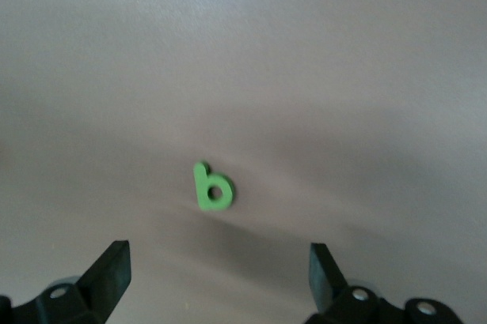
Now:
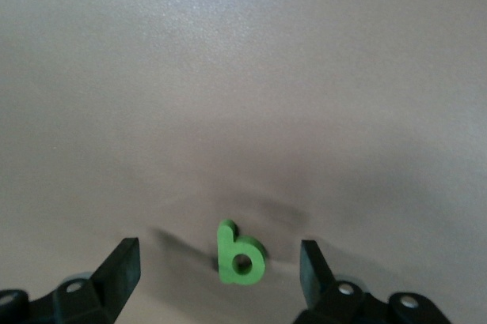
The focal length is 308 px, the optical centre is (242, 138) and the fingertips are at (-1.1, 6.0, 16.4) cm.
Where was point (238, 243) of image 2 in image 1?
[210, 177]
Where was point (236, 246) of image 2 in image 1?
[209, 179]
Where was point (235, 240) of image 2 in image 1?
[208, 175]
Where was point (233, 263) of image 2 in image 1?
[208, 193]
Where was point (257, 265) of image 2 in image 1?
[227, 194]
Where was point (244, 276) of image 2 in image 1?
[217, 203]
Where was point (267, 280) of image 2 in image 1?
[238, 210]
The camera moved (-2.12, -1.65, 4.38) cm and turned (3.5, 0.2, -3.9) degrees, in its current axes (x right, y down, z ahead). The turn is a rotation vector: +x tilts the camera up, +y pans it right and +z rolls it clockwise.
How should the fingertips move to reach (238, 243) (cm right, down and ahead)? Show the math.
In image 1: (210, 177)
Lens distortion: small
With the camera's turn undone = (210, 177) rotated by (-3.5, -0.2, 3.9) degrees = (205, 194)
Parallax in y = 194 − 243 = -49 px
Pixels from centre = 194 − 138 = 56 px
Depth = (focal length × move down − pixels from centre × move ahead) ÷ parallax = (308 × (-1.65) − 56 × 4.38) ÷ (-49) = (-508.2 − 245.28) ÷ (-49) = -753.48 ÷ (-49) = 15.4 cm
Right of the camera = (x − centre x) × depth ÷ focal length = (238 − 242) × 15.4 ÷ 308 = -0.2 cm
Down from the camera = (y − centre y) × depth ÷ focal length = (243 − 138) × 15.4 ÷ 308 = 5.2 cm
Offset = (right, down, depth) − fingertips = (-0.2, 5.2, 15.4) − (-1.1, 6.0, 16.4) = (0.9, -0.8, -1.0) cm
Between the fingers? yes
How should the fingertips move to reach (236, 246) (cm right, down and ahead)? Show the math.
In image 1: (209, 179)
Lens distortion: small
With the camera's turn undone = (209, 179) rotated by (-3.5, -0.2, 3.9) degrees = (204, 196)
Parallax in y = 196 − 246 = -50 px
Pixels from centre = 196 − 138 = 58 px
Depth = (focal length × move down − pixels from centre × move ahead) ÷ parallax = (308 × (-1.65) − 58 × 4.38) ÷ (-50) = (-508.2 − 254.04) ÷ (-50) = -762.24 ÷ (-50) = 15.2 cm
Right of the camera = (x − centre x) × depth ÷ focal length = (236 − 242) × 15.2 ÷ 308 = -0.3 cm
Down from the camera = (y − centre y) × depth ÷ focal length = (246 − 138) × 15.2 ÷ 308 = 5.3 cm
Offset = (right, down, depth) − fingertips = (-0.3, 5.3, 15.2) − (-1.1, 6.0, 16.4) = (0.8, -0.7, -1.2) cm
Between the fingers? yes
